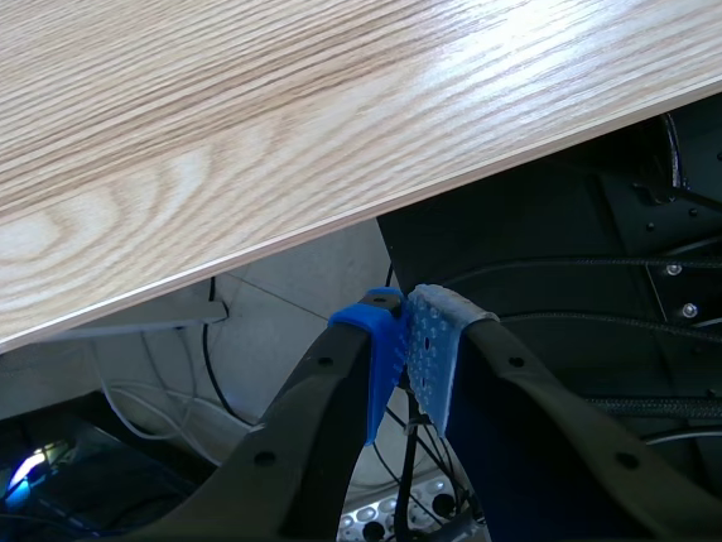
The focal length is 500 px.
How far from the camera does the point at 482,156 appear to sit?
0.139 meters

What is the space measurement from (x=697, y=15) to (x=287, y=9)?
0.113 m

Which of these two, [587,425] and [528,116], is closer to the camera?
[587,425]

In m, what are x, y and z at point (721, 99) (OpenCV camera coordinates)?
(0.242, -0.115, 0.330)

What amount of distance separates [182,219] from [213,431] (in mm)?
820

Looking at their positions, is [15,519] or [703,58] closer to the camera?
[703,58]

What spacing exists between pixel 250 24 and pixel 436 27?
0.054m

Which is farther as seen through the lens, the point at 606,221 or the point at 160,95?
the point at 606,221

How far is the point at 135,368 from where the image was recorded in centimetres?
90.2

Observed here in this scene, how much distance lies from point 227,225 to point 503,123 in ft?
0.275

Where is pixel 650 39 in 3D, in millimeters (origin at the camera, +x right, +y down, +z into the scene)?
(79, -63, 134)

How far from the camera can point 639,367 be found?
34.5 centimetres

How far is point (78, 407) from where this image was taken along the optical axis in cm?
80.7

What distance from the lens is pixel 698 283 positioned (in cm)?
33.1

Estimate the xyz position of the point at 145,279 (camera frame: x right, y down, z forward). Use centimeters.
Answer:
(-6.5, 0.3, 14.9)

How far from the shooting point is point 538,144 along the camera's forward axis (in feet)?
0.450

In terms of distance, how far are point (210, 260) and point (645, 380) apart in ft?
1.068

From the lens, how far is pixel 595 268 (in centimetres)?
35.2

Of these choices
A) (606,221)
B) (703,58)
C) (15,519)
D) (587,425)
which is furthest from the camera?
(15,519)

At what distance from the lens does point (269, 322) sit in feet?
2.899

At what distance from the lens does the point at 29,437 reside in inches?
29.10

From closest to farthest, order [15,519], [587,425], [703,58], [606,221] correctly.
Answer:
1. [587,425]
2. [703,58]
3. [606,221]
4. [15,519]

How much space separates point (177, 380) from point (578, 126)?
2.902 feet
